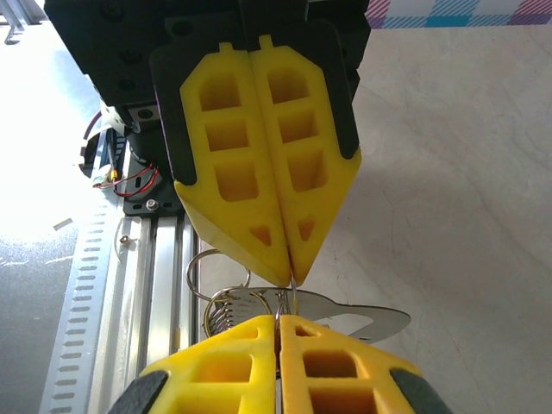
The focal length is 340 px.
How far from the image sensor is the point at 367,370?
0.209ft

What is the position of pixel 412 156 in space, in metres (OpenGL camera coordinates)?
(0.190, 0.070, -0.456)

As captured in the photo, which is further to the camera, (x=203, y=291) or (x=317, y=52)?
(x=203, y=291)

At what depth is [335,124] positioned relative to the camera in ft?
0.290

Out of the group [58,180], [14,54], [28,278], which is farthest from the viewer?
[14,54]

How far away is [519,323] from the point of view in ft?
1.142

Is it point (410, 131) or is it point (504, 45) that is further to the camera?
point (504, 45)

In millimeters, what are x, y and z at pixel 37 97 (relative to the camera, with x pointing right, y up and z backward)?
(-340, 161, -487)

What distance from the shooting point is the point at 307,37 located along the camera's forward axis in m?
0.091

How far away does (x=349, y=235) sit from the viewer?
393 millimetres

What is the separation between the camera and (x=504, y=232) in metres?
0.401

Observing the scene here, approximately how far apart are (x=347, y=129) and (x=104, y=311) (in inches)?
13.32

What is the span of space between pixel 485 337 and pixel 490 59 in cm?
47.5

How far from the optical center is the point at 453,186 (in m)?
0.433

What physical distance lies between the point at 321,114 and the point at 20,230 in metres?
0.420

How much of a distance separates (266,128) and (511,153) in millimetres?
506

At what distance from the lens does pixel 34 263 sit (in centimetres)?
36.2
